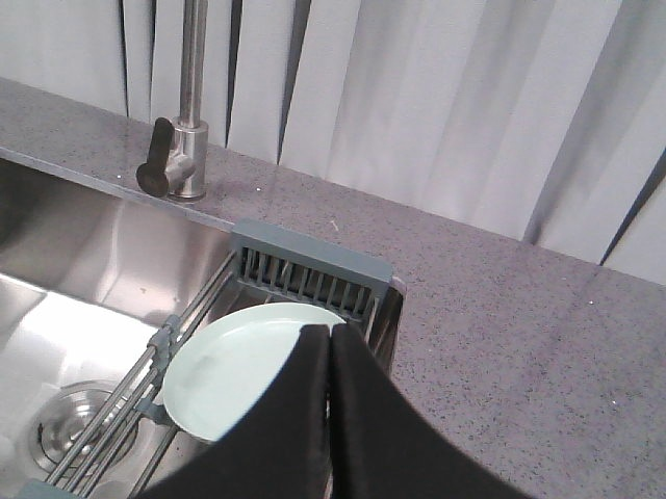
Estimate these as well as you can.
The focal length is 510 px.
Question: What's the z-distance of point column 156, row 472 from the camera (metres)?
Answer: 0.432 metres.

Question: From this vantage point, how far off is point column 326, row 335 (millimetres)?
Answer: 109 millimetres.

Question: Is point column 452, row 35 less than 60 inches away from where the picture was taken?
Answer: Yep.

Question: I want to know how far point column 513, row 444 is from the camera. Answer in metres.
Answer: 0.427 metres.

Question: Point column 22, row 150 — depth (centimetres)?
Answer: 63.7 centimetres.

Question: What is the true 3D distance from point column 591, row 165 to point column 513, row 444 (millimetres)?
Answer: 378 millimetres.

